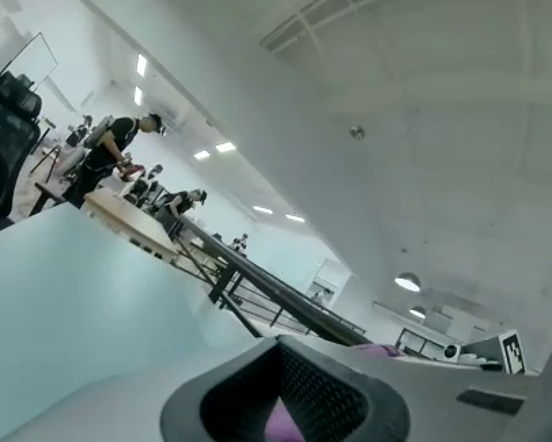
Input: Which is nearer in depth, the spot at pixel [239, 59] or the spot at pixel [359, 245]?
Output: spot at pixel [239, 59]
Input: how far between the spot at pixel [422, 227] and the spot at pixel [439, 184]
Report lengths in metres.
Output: 1.24
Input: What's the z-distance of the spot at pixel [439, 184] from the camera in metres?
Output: 2.72
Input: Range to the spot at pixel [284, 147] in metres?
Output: 3.07
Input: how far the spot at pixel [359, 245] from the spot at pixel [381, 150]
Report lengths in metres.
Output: 2.37
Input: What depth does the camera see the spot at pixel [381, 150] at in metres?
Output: 3.02
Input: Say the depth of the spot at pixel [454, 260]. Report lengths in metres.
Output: 3.57
